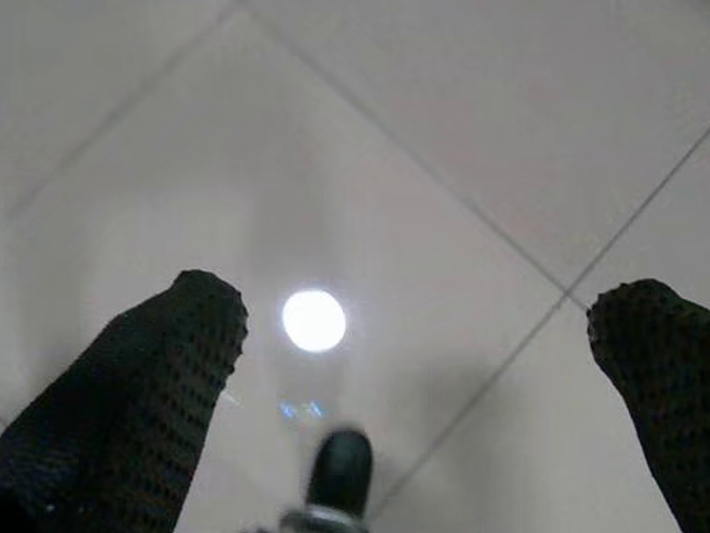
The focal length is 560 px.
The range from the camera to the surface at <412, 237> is 24.4in.
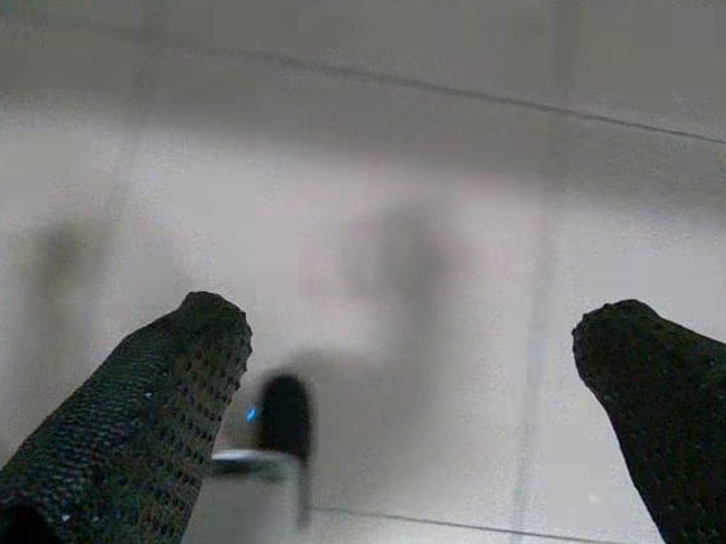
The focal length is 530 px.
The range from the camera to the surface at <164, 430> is 2.8in.
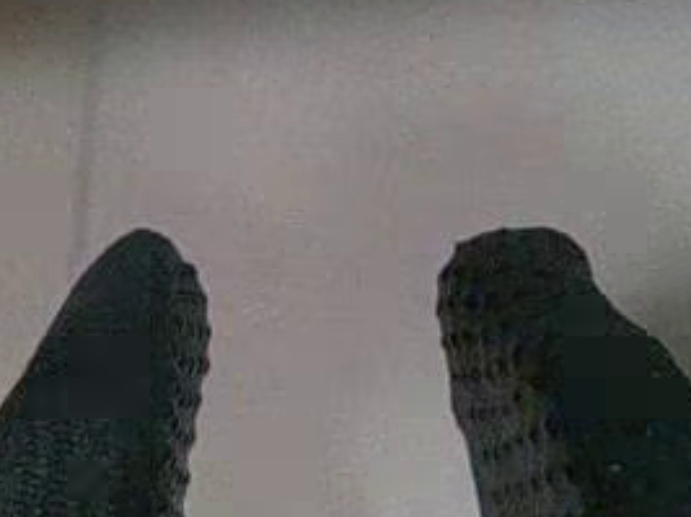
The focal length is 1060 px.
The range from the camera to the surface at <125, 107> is 30.3in.
